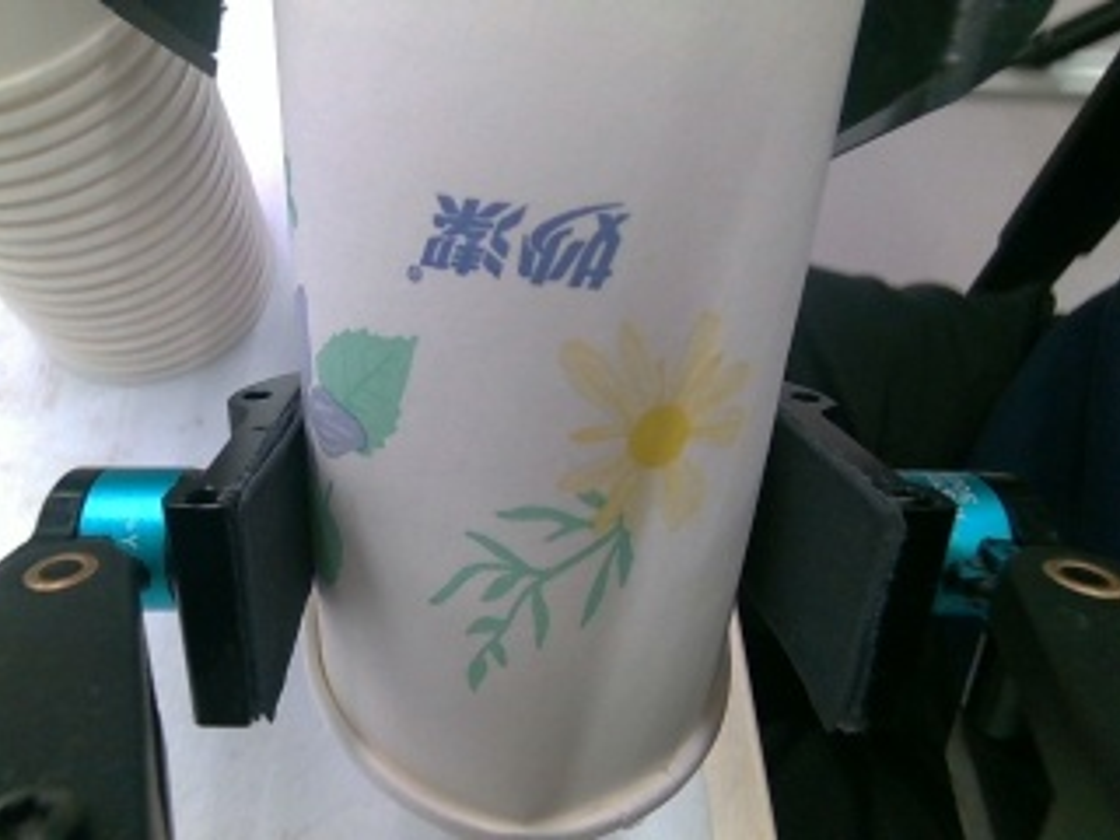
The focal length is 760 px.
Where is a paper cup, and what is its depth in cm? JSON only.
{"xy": [554, 155], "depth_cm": 5.3}
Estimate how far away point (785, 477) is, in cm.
8.0
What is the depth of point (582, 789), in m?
0.077
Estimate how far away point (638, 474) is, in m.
0.063
